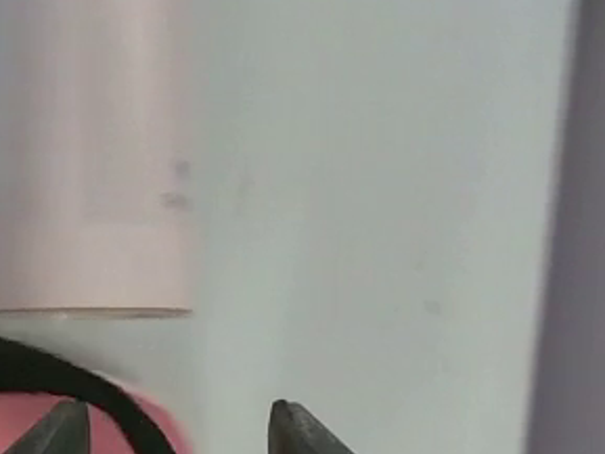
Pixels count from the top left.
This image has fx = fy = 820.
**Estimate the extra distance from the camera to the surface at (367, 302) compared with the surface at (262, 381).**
56 mm

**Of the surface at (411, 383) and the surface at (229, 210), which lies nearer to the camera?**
The surface at (229, 210)

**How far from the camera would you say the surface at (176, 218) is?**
256 mm

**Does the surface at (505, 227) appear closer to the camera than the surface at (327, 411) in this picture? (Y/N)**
N

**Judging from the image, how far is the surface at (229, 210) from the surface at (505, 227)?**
219 mm

